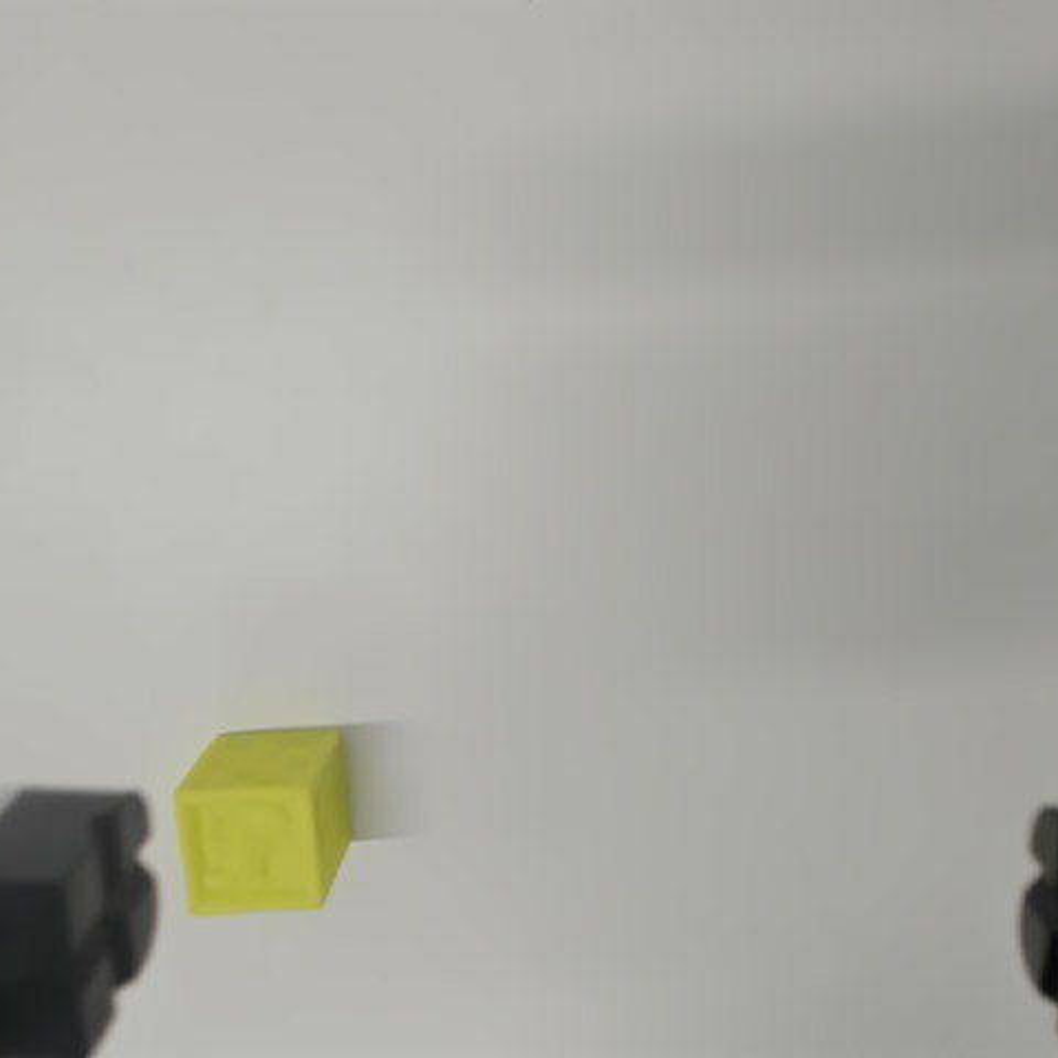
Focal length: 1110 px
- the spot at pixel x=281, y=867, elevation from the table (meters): 0.049
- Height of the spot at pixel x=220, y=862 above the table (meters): 0.048
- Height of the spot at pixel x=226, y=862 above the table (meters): 0.048
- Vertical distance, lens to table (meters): 0.459
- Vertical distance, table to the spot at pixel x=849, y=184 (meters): 0.000
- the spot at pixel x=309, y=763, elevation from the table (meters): 0.026
